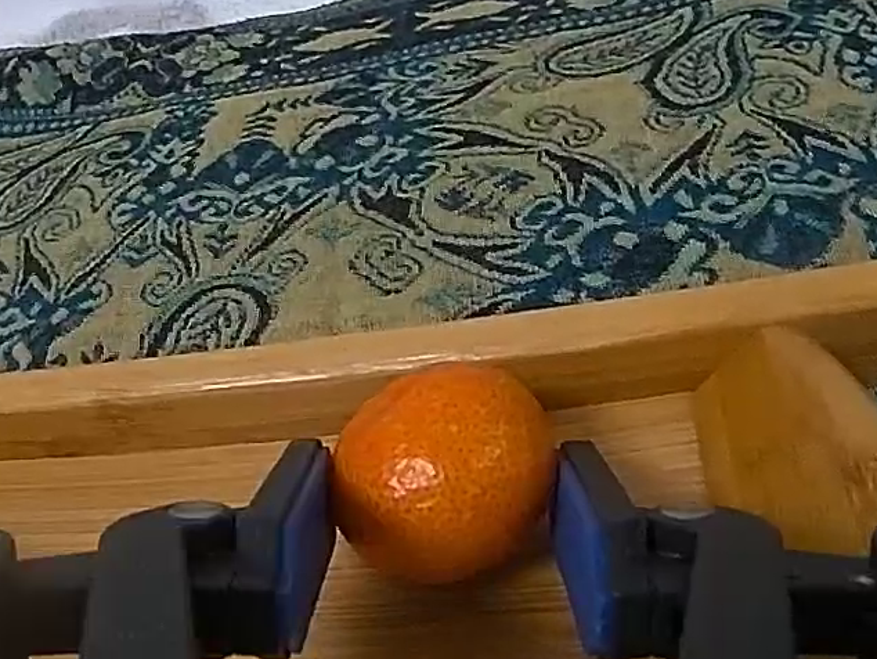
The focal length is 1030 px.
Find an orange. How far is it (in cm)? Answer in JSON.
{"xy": [440, 492], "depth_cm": 13.2}
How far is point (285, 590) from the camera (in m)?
0.10
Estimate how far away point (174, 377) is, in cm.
20.1
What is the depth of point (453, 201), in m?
0.28
